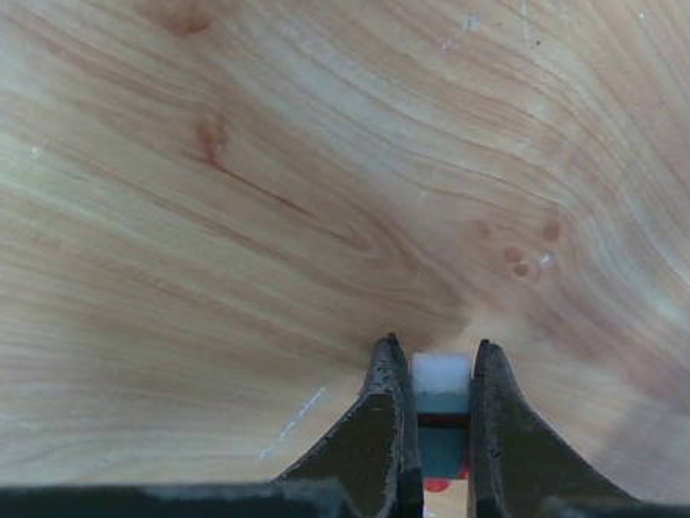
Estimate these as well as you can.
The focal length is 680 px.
Which is farther from the spot the photo was taken from, the spot at x=3, y=10 or the spot at x=445, y=77? the spot at x=445, y=77
Which is farther from the spot the photo was taken from, the spot at x=559, y=423 or the spot at x=5, y=28? the spot at x=559, y=423
Which is farther from the spot the photo was taken from, the spot at x=689, y=94 or the spot at x=241, y=80? the spot at x=689, y=94
